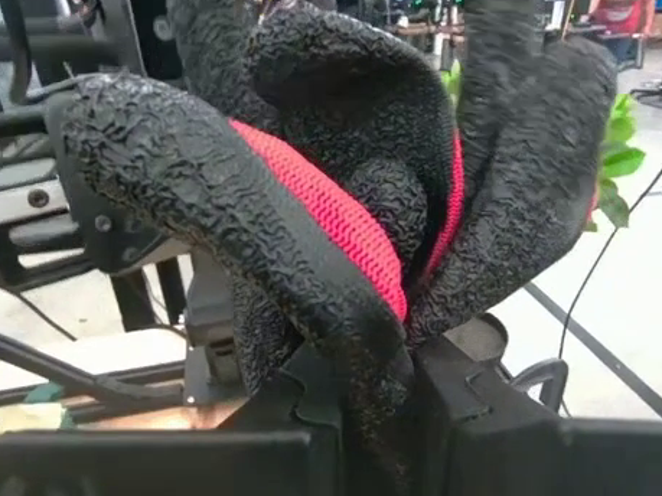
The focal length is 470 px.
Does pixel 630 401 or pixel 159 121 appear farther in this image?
pixel 630 401

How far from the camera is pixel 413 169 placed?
0.310 feet

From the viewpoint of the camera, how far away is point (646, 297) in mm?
2271

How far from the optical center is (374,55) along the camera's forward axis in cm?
8.6

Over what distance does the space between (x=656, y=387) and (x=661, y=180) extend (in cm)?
243.9

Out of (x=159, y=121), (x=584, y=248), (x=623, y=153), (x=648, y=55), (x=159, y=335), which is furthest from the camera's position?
(x=648, y=55)

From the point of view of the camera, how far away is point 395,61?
0.289 feet

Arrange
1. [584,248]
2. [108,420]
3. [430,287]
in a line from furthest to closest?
1. [584,248]
2. [108,420]
3. [430,287]

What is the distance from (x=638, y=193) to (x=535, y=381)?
341.1 cm

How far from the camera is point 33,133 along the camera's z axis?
15.6 centimetres

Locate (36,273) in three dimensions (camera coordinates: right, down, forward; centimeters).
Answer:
(-10.0, 0.9, 15.5)

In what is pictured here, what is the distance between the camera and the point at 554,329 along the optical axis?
2.08 meters

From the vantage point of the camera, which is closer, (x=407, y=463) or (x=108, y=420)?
(x=407, y=463)

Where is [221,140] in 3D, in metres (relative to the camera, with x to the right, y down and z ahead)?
(-0.016, -0.016, 0.069)

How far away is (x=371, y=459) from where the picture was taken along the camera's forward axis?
0.269ft

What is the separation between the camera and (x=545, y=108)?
9.0 centimetres

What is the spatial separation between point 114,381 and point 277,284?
632 mm

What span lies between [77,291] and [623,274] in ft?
9.38

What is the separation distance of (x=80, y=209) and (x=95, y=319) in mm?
2300

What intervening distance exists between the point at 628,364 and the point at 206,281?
1.91 meters

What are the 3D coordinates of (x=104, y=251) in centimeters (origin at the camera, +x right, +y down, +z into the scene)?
(-7.5, 0.1, 15.3)

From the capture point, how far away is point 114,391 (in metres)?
0.60
